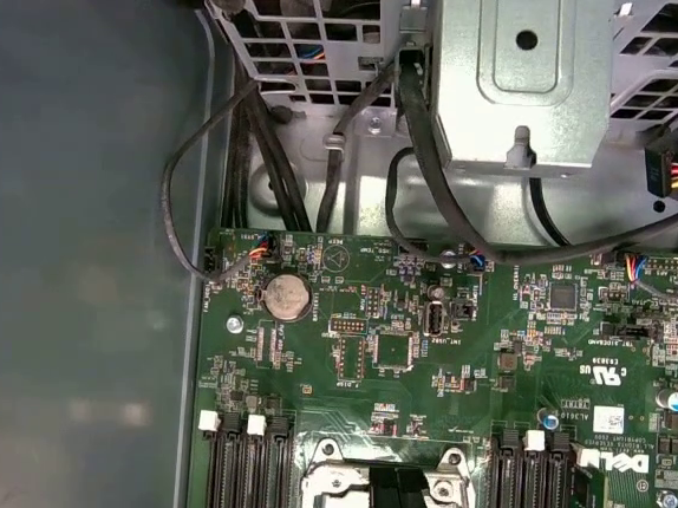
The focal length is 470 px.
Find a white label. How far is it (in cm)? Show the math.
Location: (606, 416)
Opposite edges: (593, 420), (623, 420)
Size in pixels = 623 − 593 = 30 px
True size ≈ 1.3 cm
Distance from the camera = focal length × true size ÷ size in pixels = 470 × 1.3 ÷ 30 = 20.4 cm
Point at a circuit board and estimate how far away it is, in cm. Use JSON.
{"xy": [567, 389], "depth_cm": 20.6}
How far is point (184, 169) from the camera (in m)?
0.193
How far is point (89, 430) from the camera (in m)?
0.140
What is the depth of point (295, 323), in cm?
21.2
